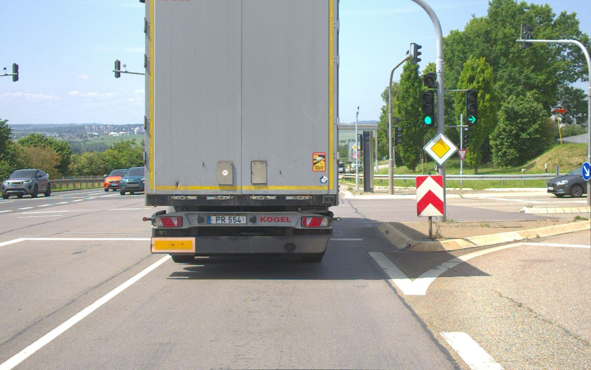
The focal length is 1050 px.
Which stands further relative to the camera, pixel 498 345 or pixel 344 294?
pixel 344 294

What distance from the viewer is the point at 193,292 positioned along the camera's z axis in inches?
509

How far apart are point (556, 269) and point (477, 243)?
365 cm

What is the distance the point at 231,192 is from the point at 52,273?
3.13m

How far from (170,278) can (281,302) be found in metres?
2.64

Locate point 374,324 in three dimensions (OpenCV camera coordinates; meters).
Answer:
(0.77, 1.36, 10.06)

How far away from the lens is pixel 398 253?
1925 cm

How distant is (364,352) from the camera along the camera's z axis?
28.5ft

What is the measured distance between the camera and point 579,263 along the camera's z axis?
55.9 feet

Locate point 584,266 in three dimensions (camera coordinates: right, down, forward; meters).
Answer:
(4.58, 1.32, 16.60)

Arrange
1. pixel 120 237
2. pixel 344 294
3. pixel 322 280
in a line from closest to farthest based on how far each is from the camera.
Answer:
pixel 344 294 → pixel 322 280 → pixel 120 237

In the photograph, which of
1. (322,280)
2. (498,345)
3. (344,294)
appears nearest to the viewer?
(498,345)

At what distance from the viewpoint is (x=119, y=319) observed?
10.3 meters

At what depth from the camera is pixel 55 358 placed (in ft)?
27.1

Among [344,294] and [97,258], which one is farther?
[97,258]

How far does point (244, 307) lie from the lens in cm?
1140

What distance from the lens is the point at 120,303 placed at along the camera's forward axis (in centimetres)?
1157

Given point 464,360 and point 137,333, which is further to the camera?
point 137,333

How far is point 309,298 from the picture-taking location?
12.1 metres

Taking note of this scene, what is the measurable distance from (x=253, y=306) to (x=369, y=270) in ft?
14.6

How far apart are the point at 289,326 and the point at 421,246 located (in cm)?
926

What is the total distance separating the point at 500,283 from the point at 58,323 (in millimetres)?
6347

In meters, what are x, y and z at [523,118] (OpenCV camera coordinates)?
(16.09, -4.34, 73.89)
